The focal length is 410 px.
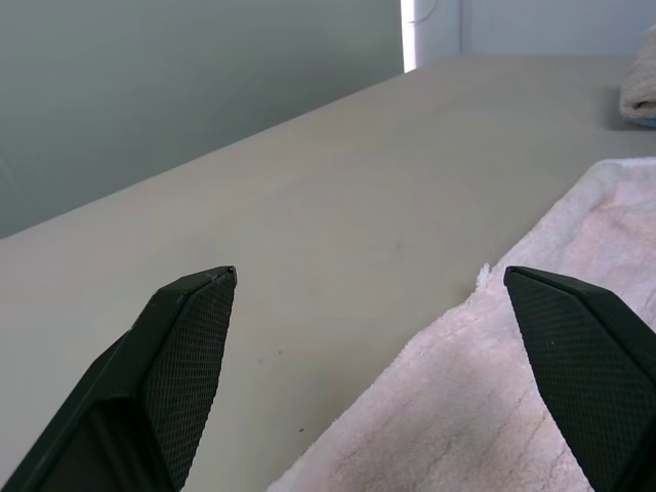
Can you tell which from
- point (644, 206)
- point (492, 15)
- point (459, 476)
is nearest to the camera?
point (459, 476)

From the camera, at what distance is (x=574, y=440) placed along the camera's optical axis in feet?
0.246

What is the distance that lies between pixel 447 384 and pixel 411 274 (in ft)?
0.355

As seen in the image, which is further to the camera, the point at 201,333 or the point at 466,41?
the point at 466,41

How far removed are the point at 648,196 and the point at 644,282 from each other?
0.362 ft

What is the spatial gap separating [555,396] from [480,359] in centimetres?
10.8

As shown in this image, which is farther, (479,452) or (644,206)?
(644,206)

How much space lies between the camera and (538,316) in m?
0.089

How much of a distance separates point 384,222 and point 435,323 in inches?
5.47

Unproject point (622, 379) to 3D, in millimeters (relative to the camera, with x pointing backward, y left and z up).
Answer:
(-63, -47, -21)

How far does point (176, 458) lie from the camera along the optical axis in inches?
2.64

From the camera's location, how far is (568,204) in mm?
278

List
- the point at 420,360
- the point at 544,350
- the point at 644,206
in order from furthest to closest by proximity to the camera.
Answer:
the point at 644,206 > the point at 420,360 > the point at 544,350

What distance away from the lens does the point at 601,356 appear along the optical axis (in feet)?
0.222

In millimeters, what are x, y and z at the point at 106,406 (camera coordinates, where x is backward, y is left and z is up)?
(-56, 31, -22)

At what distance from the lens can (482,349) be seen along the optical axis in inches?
7.49

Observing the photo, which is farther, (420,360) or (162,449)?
(420,360)

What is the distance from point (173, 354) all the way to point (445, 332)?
165 mm

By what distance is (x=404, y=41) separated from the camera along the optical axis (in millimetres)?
883

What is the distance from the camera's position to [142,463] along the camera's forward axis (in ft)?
0.198

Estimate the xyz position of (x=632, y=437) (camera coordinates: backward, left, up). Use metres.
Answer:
(-0.061, -0.047, -0.029)

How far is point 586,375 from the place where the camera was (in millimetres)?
71

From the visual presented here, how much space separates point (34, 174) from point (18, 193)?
3.5cm
